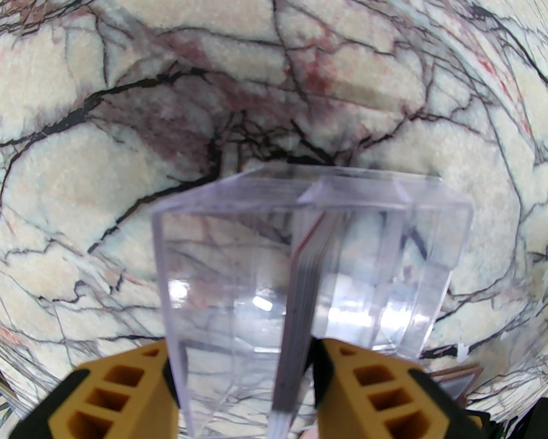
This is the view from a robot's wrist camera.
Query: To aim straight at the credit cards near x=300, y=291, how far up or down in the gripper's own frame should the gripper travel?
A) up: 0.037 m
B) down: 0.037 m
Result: A
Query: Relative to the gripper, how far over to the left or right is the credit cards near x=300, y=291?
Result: Right: 0.016 m
